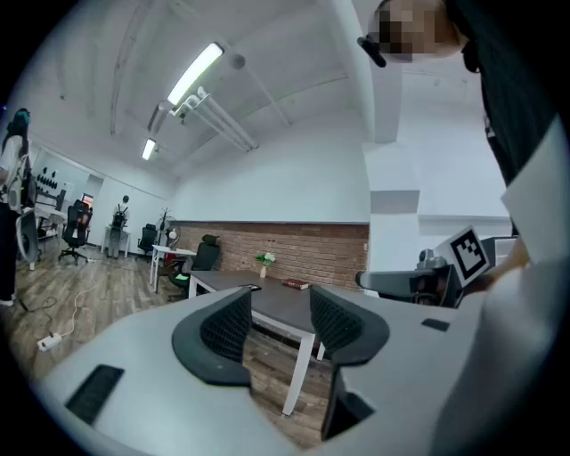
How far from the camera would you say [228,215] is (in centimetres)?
207.1

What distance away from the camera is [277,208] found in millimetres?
1619

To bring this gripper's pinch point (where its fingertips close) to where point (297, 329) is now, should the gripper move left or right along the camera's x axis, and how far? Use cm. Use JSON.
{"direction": "right", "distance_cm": 5.7}

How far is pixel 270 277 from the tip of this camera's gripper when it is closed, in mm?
1552

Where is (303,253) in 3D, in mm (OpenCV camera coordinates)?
(215, 327, 1467)

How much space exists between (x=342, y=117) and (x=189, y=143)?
10.724ft

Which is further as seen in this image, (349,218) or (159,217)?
(159,217)

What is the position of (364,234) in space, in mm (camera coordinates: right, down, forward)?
(794, 104, 1205)

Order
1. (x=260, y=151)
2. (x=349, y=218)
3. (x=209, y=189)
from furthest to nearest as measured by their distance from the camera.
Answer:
(x=209, y=189)
(x=260, y=151)
(x=349, y=218)

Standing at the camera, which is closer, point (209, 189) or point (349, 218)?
point (349, 218)

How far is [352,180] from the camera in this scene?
4.115 feet

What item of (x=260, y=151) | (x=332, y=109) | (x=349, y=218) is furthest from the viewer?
(x=260, y=151)

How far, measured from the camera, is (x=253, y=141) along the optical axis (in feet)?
6.855

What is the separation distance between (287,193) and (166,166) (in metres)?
4.561

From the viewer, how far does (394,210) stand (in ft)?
3.069

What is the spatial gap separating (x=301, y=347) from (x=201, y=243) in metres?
2.293

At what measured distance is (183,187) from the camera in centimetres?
362.9

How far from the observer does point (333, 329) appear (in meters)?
0.067

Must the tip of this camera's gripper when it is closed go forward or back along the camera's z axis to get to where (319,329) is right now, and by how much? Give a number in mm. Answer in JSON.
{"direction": "back", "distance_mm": 28}

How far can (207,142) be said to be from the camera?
8.307 ft

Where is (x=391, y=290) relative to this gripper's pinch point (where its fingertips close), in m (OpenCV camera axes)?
(0.126, 0.030, 0.021)

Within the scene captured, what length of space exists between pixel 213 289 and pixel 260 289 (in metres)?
0.363

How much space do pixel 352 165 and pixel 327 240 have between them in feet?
2.824

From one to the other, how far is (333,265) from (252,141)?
89.32 inches

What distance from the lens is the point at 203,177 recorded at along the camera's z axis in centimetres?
297.1

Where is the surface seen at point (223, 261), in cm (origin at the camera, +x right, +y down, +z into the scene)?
(-98.3, 61.4, 206.0)
